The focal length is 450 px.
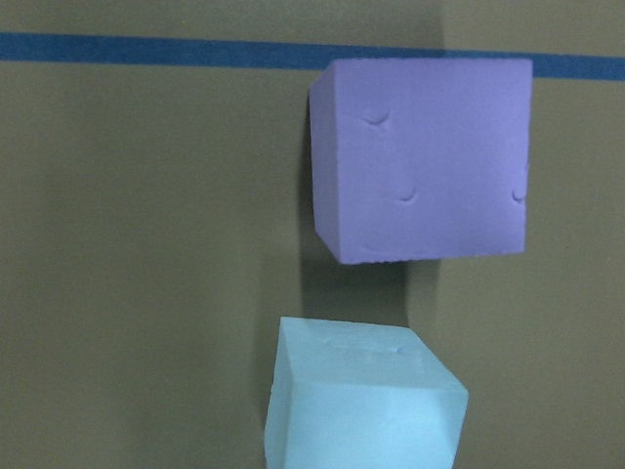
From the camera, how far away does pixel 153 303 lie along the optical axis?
0.631 ft

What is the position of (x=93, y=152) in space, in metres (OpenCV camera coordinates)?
(-0.087, -0.032, 0.178)

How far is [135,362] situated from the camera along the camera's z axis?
196 millimetres

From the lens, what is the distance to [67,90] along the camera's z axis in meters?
0.172

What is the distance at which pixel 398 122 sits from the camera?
13.2 cm

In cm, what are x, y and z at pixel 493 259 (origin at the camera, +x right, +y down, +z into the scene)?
(8.5, 1.2, 21.0)

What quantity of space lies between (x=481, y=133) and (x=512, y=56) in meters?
0.082

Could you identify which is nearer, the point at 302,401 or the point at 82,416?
the point at 302,401

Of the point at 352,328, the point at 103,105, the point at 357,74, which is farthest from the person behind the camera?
the point at 352,328

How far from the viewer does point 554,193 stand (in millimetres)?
209

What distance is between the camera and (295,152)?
188 millimetres

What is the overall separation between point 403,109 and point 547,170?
0.110m

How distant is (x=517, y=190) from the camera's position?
0.141 meters

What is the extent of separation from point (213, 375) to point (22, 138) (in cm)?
12.4

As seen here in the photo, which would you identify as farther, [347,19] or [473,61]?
[347,19]

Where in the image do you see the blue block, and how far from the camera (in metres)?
(361, 401), 0.133 metres

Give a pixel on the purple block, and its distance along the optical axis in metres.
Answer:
[422, 156], 0.135 metres

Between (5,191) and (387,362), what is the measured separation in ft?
0.524

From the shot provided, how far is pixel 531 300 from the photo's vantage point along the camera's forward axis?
217mm
